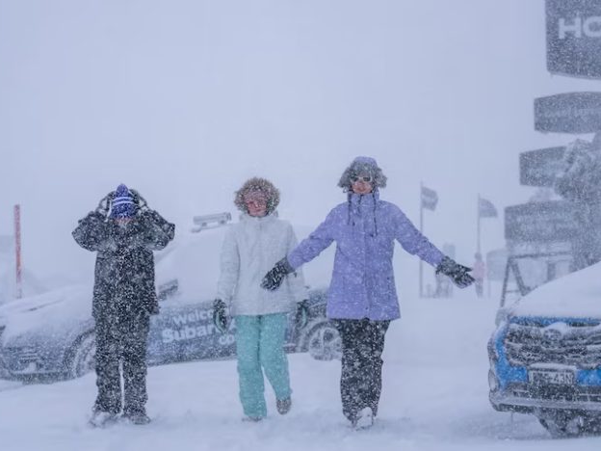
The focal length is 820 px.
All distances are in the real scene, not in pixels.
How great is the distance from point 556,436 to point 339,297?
1657mm

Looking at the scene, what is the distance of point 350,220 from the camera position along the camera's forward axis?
5.57m

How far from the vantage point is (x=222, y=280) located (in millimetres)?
5841

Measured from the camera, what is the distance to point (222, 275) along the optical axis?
590cm

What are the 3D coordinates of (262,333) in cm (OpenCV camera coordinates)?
(-27, 76, 577)

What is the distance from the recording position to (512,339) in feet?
17.1

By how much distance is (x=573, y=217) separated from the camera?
20.0m

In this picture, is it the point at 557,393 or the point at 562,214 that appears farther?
the point at 562,214

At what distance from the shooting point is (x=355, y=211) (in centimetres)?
556

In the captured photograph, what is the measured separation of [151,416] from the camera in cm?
611

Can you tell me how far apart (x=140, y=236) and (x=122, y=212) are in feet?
0.70

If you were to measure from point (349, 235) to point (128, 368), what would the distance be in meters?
1.76

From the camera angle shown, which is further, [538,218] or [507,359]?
[538,218]

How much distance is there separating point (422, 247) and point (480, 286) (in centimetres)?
2440

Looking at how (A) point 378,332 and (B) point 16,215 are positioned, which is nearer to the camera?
(A) point 378,332

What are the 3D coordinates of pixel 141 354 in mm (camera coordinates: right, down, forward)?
(-1105, 892, 5730)

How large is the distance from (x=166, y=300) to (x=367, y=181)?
351 centimetres

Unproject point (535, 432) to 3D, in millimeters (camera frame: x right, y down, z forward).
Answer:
(1601, 1411, 5553)

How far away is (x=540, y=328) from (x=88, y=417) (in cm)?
312

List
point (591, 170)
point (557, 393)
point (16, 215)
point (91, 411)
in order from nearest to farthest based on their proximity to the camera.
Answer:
point (557, 393), point (91, 411), point (16, 215), point (591, 170)

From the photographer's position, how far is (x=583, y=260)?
1956cm

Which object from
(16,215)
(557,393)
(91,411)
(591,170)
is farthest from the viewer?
(591,170)

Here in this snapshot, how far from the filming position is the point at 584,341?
4734mm
